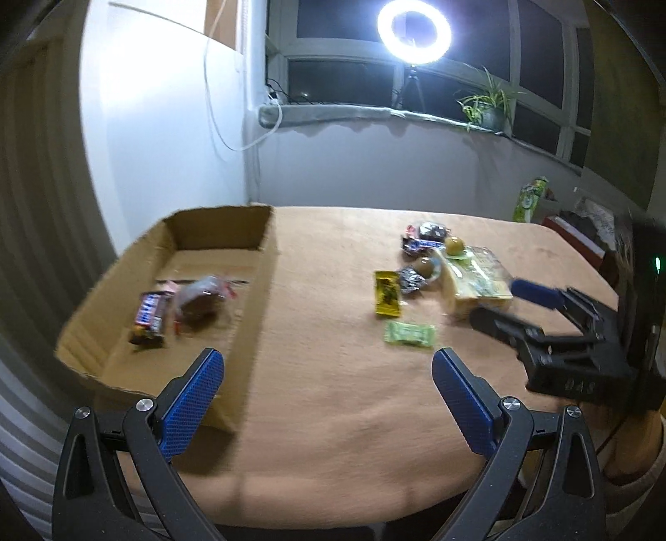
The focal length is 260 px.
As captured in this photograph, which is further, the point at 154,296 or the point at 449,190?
the point at 449,190

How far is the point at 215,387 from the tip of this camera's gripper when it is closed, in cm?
6.0

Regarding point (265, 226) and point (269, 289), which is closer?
point (269, 289)

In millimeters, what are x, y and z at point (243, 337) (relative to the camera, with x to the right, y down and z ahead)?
(-59, 41, 170)

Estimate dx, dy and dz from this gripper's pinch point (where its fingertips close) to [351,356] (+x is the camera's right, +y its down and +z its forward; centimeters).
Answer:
(2.0, 3.1, 7.8)

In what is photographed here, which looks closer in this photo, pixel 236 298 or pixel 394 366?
pixel 394 366

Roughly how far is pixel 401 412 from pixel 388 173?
79.3cm

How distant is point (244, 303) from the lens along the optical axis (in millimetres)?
167

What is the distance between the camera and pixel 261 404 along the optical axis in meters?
0.170

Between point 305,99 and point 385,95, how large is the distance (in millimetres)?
480

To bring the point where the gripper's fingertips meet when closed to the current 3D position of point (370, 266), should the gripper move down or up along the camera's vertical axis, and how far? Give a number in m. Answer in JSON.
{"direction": "up", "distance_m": 0.049}

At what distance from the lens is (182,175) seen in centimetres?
37.0

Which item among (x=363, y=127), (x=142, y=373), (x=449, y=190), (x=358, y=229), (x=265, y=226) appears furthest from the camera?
(x=449, y=190)

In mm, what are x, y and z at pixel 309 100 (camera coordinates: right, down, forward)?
(-109, -1050, 1249)

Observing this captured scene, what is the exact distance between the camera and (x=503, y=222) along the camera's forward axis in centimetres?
46.2

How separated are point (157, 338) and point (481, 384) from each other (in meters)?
0.242

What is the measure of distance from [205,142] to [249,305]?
440 mm

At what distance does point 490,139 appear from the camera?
2.324 feet

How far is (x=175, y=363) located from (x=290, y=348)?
10.5cm

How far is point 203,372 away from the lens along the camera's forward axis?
89 millimetres

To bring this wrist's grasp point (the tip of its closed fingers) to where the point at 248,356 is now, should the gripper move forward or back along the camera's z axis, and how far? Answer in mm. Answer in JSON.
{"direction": "forward", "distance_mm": 55}

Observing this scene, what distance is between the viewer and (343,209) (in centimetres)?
44.7

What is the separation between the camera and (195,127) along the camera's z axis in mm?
379

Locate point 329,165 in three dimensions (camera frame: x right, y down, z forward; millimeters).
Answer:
(5, -367, 781)

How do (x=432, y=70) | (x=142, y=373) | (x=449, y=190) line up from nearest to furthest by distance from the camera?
1. (x=142, y=373)
2. (x=449, y=190)
3. (x=432, y=70)

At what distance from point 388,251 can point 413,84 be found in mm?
743

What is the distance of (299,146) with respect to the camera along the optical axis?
739mm
